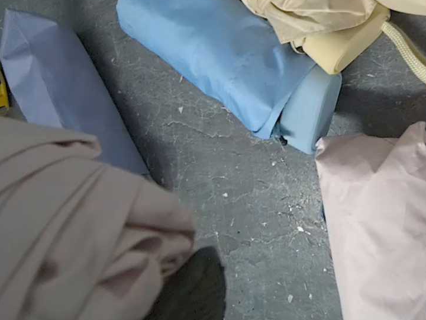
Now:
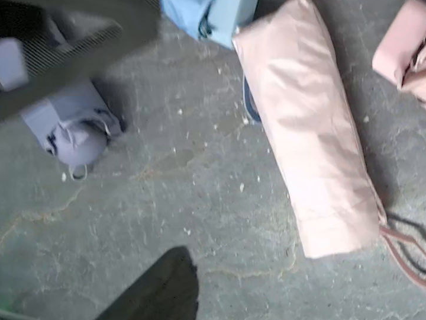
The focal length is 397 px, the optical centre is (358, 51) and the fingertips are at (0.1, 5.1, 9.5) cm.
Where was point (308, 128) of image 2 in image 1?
[396, 314]
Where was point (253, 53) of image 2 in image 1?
[344, 198]
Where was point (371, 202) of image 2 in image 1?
out of view
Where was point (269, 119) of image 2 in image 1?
[349, 282]
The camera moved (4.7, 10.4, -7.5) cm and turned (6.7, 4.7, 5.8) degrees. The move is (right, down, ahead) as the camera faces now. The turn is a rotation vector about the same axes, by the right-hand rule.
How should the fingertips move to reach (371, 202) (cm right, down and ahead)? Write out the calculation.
Same point in image 1: out of view, so can't triangulate
Depth by eye ≈ 28.3 cm
Right of the camera ≈ 0.9 cm
Down from the camera ≈ 10.0 cm
Offset = (right, down, depth) - fingertips = (0.9, 10.0, 28.3) - (0.1, 5.1, 9.5) = (0.8, 4.9, 18.8) cm
Between the fingers? no
